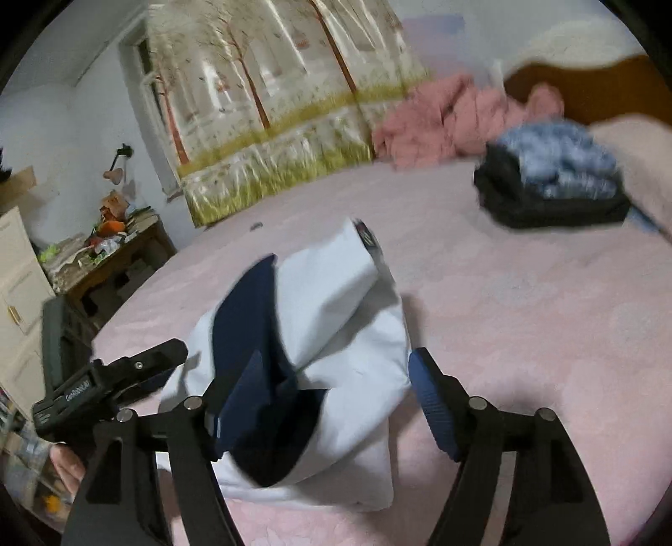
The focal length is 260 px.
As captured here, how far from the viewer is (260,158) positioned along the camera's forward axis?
1.29 meters

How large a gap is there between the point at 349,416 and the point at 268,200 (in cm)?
132.4

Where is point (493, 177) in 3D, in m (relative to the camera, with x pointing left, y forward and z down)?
(-0.271, 0.356, -0.181)

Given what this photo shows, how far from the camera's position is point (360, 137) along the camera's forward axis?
1.15 metres

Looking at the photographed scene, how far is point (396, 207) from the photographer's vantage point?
573 mm

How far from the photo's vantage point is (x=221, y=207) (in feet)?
4.47

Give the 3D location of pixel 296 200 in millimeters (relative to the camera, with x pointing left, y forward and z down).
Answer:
(158, 1016, -340)

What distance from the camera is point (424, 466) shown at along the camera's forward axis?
13.6 cm

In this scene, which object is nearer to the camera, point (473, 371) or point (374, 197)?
point (473, 371)

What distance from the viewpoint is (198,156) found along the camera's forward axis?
119.8cm

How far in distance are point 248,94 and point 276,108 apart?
216mm

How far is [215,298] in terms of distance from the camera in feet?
1.65

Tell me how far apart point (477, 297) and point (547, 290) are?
8.6 cm

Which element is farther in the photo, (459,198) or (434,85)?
(434,85)

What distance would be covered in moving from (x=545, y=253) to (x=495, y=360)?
7.70 inches

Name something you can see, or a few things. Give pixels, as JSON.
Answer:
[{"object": "navy panel", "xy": [251, 318]}]

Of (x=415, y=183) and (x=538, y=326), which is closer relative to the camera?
(x=538, y=326)

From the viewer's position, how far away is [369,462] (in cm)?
13.7
